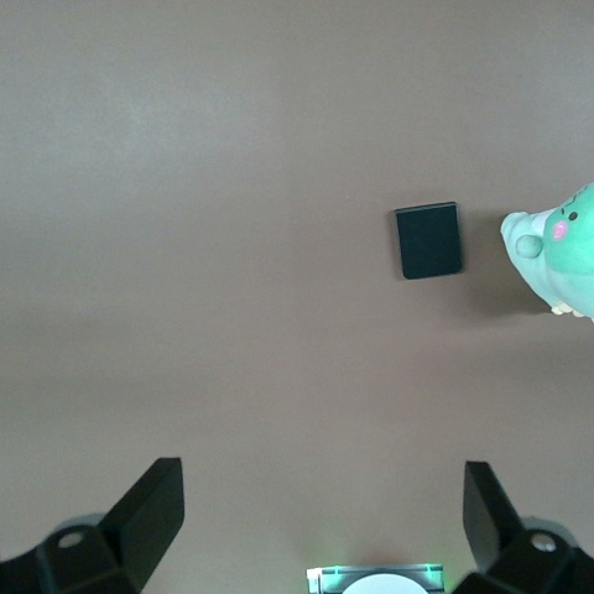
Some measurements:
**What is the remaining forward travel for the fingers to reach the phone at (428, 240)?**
41.6 cm.

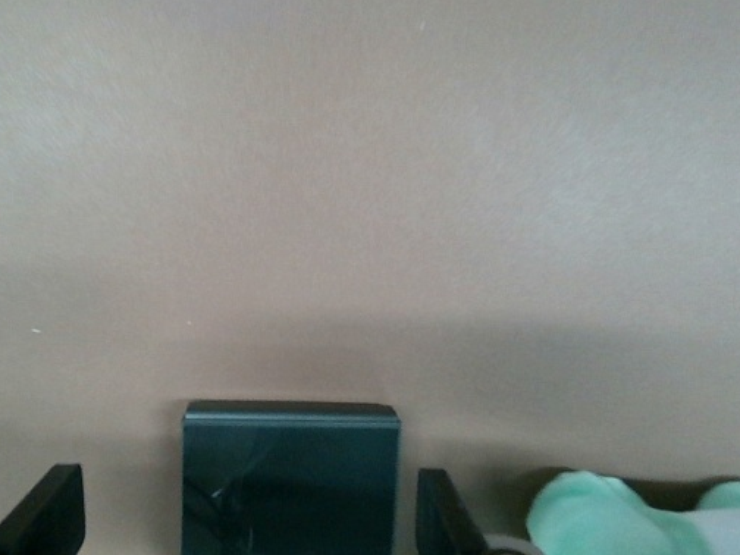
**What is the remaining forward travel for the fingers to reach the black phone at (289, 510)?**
2.3 cm.

